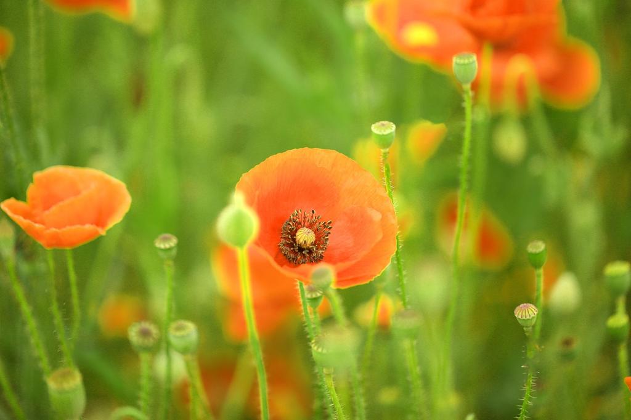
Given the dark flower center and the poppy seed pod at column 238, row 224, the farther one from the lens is the dark flower center.
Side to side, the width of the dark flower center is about 1.9cm.
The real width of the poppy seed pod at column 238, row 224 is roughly 1.3cm.
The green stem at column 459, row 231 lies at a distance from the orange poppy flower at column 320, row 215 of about 5.4cm.
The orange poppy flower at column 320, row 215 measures 6.1cm across.
